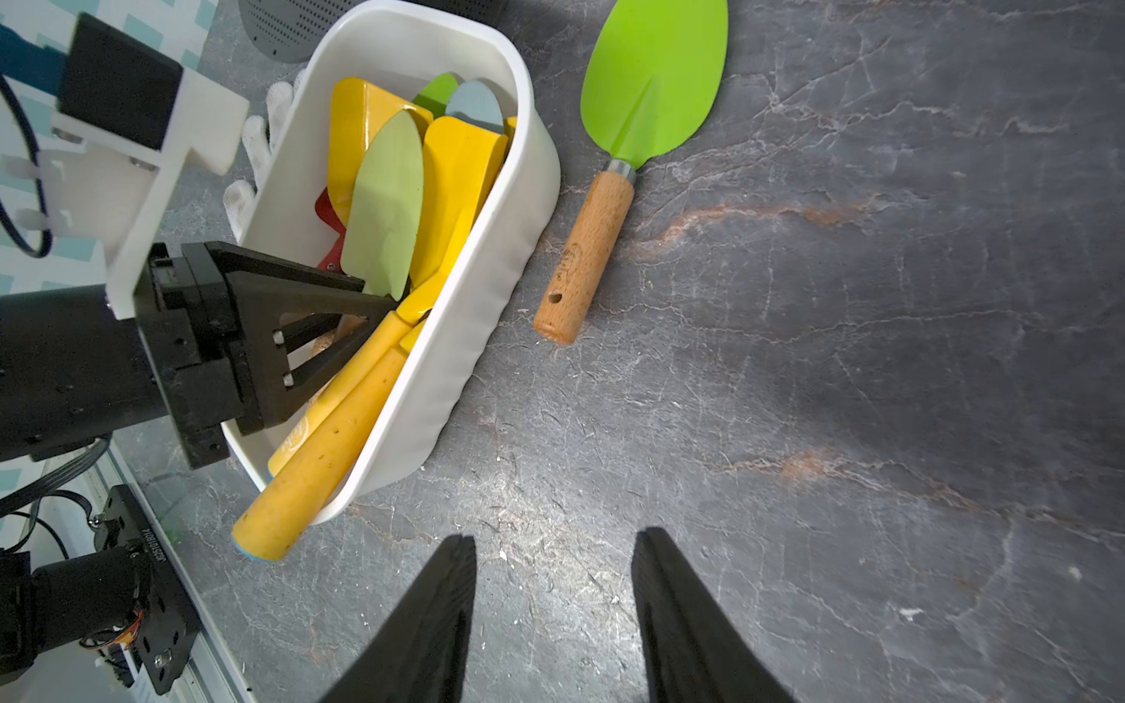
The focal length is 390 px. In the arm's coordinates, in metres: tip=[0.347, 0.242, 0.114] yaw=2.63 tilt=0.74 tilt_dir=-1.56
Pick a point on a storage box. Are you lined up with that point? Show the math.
Storage box: at (426, 391)
Going straight down, the gripper lands at: (647, 488)
Error right in the picture ≈ -0.101 m
Error up in the picture ≈ 0.042 m
Picture right, in the arm's axes = (cos(yaw), sin(yaw)) = (cos(2.63), sin(2.63)) = (-0.872, 0.490)
Picture up, in the arm's axes = (-sin(yaw), cos(yaw)) = (-0.490, -0.872)
Move = error right × picture right + error up × picture up = -0.101 × (-0.872, 0.490) + 0.042 × (-0.490, -0.872) = (0.067, -0.086) m
Target = tip + move = (0.347, 0.242) + (0.067, -0.086) = (0.414, 0.156) m
Length of the move = √(0.067² + (-0.086)²) = 0.109 m
Lined up (within 0.02 m)? 0.109 ≥ 0.02, so no
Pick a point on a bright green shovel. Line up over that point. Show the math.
Bright green shovel: at (651, 80)
Going straight down, the gripper lands at: (647, 488)
Error right in the picture ≈ 0.011 m
Error up in the picture ≈ 0.192 m
Picture right, in the arm's axes = (cos(yaw), sin(yaw)) = (cos(2.63), sin(2.63)) = (-0.872, 0.490)
Picture up, in the arm's axes = (-sin(yaw), cos(yaw)) = (-0.490, -0.872)
Move = error right × picture right + error up × picture up = 0.011 × (-0.872, 0.490) + 0.192 × (-0.490, -0.872) = (-0.104, -0.162) m
Target = tip + move = (0.347, 0.242) + (-0.104, -0.162) = (0.243, 0.080) m
Length of the move = √((-0.104)² + (-0.162)²) = 0.193 m
Lined up to begin with (within 0.02 m)? 0.193 ≥ 0.02, so no
